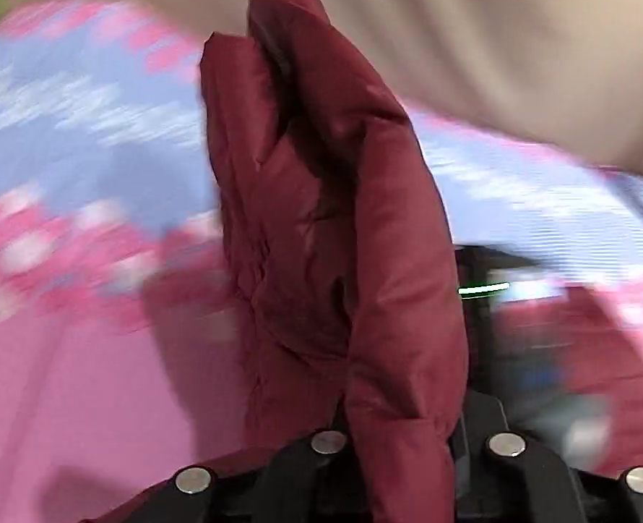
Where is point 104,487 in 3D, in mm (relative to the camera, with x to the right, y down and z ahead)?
(-135, 131, 217)

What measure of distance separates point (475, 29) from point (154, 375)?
54.6 centimetres

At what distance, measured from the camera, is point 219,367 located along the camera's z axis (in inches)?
12.04

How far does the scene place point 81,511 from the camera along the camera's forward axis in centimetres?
19.7

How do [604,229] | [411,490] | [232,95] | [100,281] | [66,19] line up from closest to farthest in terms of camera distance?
[411,490] → [232,95] → [100,281] → [66,19] → [604,229]

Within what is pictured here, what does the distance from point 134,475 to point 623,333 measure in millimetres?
537

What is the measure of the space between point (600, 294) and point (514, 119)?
0.311 metres

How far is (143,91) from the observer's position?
47.1 centimetres

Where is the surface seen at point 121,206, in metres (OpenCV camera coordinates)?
(-0.187, -0.048, 0.379)

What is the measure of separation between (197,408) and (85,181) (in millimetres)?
244

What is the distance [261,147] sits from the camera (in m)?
0.138

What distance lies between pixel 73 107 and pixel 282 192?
42.2cm

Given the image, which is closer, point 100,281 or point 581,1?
point 100,281

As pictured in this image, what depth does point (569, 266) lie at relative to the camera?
51.9 cm

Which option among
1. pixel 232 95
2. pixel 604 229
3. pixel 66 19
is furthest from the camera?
pixel 604 229

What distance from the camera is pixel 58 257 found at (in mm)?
324

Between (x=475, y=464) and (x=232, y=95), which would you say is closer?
(x=475, y=464)

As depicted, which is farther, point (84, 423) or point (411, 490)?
point (84, 423)

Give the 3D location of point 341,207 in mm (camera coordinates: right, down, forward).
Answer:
(6, -15, 126)

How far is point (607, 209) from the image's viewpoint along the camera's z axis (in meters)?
0.614

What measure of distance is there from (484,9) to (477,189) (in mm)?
246

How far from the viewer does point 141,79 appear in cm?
47.5

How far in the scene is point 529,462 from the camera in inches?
2.70
